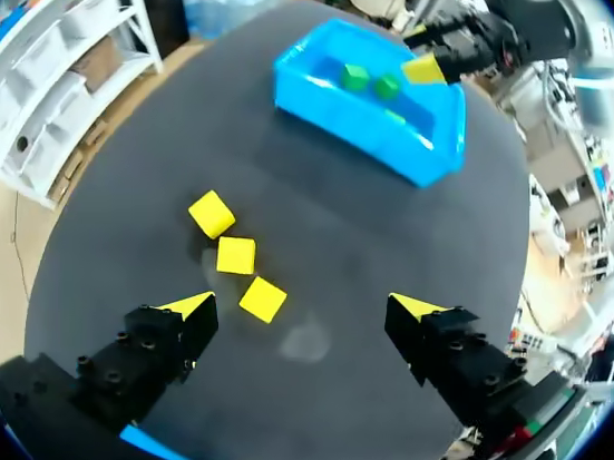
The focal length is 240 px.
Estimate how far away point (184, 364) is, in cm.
6.4
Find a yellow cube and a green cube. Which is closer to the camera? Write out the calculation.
Yellow cube: pixel (208, 211), depth ≈ 20.1 cm
Green cube: pixel (354, 77), depth ≈ 27.2 cm
Comparison: 20.1 < 27.2
Answer: yellow cube
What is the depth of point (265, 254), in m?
0.226
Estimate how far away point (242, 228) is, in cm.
23.0
